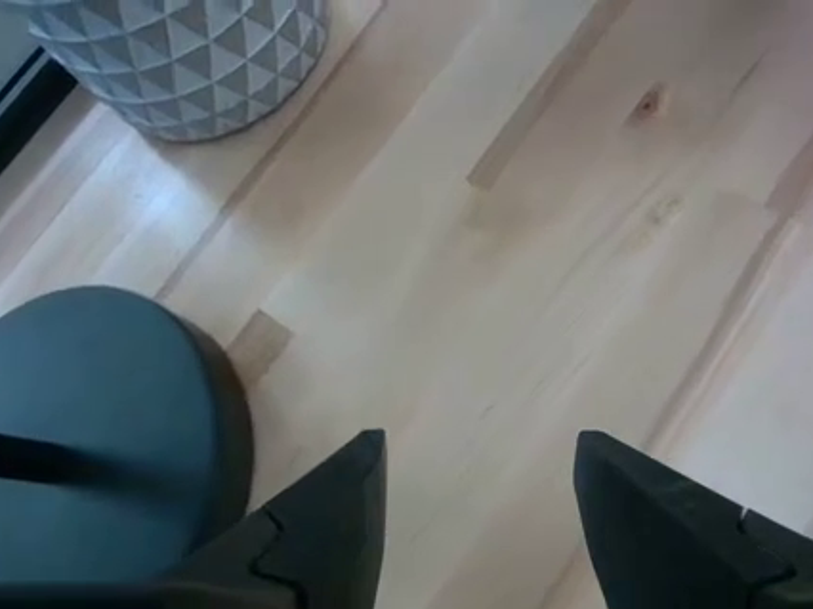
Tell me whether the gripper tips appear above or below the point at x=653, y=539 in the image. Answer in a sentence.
The gripper tips appear above the point at x=653, y=539 in the image.
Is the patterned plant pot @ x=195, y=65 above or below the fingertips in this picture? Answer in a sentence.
The patterned plant pot @ x=195, y=65 appears above the fingertips in the picture.
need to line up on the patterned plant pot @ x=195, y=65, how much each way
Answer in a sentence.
The end effector points straight at the patterned plant pot @ x=195, y=65 after shifting 10.8 cm left and 7.9 cm up.
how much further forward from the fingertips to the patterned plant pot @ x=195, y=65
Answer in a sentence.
Measured along the approach axis, the fingertips are short of the patterned plant pot @ x=195, y=65 by 18.6 cm.
